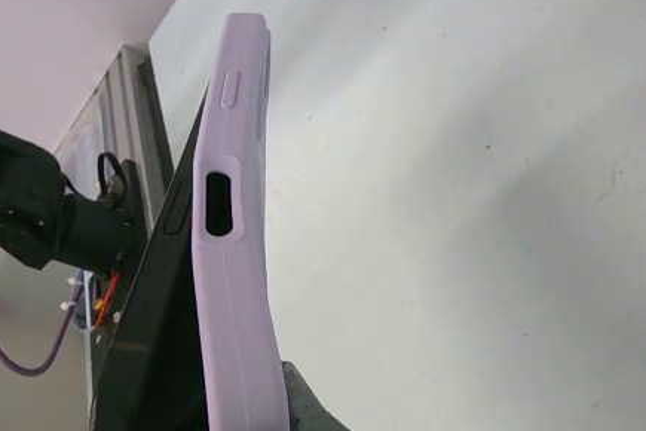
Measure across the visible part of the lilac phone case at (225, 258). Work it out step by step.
Real span ~ 1.3 cm
Edge pixels: (194, 260), (265, 256)
Apparent span = sqrt((265 - 194)**2 + (260 - 256)**2) = 71 px
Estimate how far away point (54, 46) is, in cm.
68.5
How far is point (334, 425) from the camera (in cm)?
9.9
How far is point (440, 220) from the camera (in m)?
0.293
